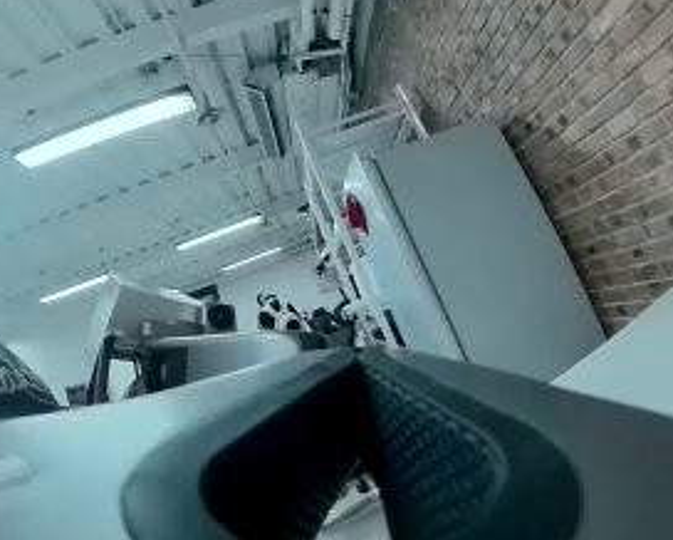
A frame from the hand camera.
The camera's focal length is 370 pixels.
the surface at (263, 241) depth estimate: 171.1 in.
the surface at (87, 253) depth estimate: 158.1 in.
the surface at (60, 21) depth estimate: 55.1 in.
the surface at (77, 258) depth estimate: 158.8 in.
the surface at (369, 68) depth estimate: 84.4 in.
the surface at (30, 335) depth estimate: 162.2 in.
